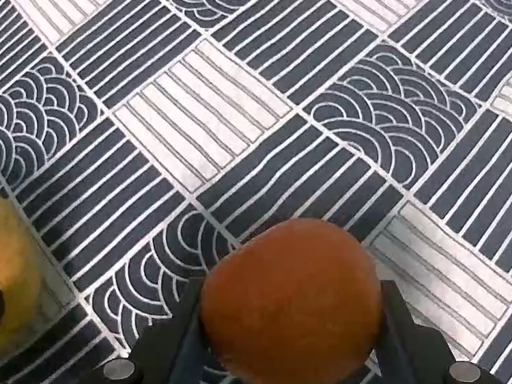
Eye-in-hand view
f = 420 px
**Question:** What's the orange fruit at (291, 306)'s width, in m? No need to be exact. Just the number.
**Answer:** 0.05

